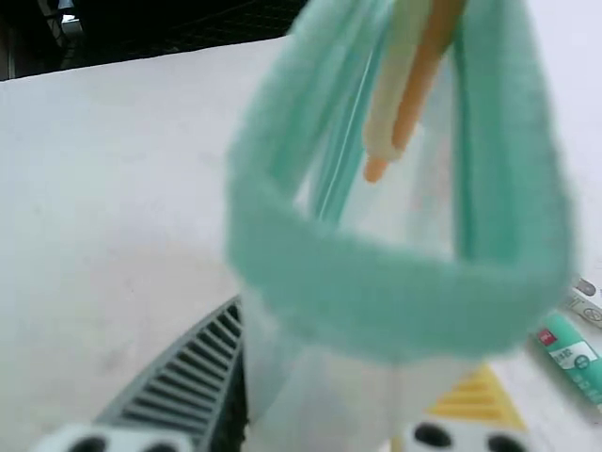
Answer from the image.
> How far does the camera sit from pixel column 85, row 384, in cm? No need to be exact. Number only.
23
> The table at column 114, row 188 is how far from the camera, in cm? No need to be exact. Number only.
32
> Quick one: depth of pixel column 51, row 88, in cm? No need to be exact. Number only.
38
> Compare the depth of pixel column 186, row 81 and the green stick at column 569, row 353; which is closer to the camera?
green stick at column 569, row 353
> Work out how far pixel column 571, row 434 is from the camera's viewpoint. (Unit: cm) No need to be exact. Number only.
22
> Along the viewing direction, how far away is pixel column 191, row 155, in cm? No need to be exact. Number only.
34
> what is distance of pixel column 196, row 342 to the camera
(Unit: cm) No need to be exact. Number only.
10
> From where this photo was taken, how far away is pixel column 4, row 218, in cm? No need to be exact. Number only.
30
